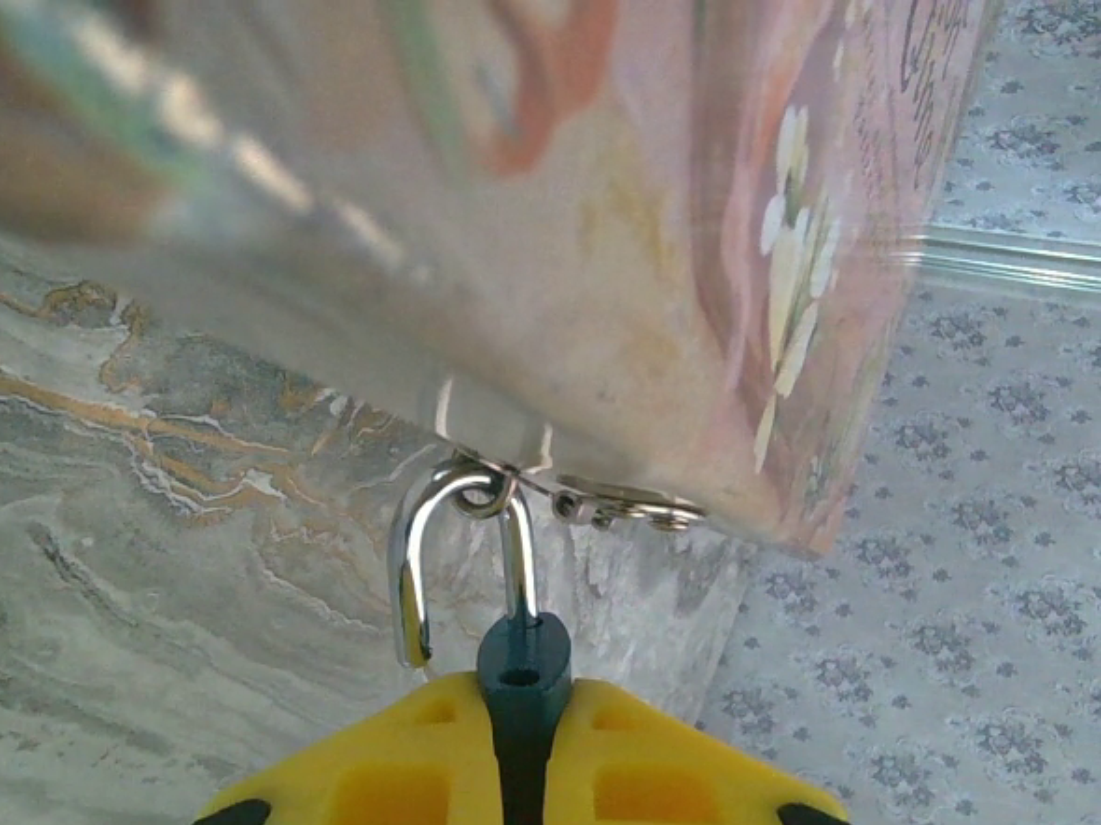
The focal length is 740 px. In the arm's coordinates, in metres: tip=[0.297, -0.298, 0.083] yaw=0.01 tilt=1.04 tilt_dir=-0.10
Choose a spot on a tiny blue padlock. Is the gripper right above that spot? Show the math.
Tiny blue padlock: pixel (523, 659)
Going straight down, the gripper lands at: (179, 553)
Error right in the image ≈ 0.000 m
Error up in the image ≈ 0.011 m (measured in the arm's xy plane; from this camera angle, the point appears below the landing spot)
Image right, in the arm's axes = (cos(yaw), sin(yaw)) = (cos(0.01), sin(0.01)) = (1.000, 0.010)
Image up, in the arm's axes = (-sin(yaw), cos(yaw)) = (-0.010, 1.000)
Move = error right · image right + error up · image up = 0.000 · (1.000, 0.010) + 0.011 · (-0.010, 1.000) = (0.000, 0.011) m
Goal = tip + move = (0.297, -0.298) + (0.000, 0.011) = (0.297, -0.287) m
Length of the move = √(0.000² + 0.011²) = 0.011 m
Lined up (within 0.02 m)? 0.011 < 0.02, so yes
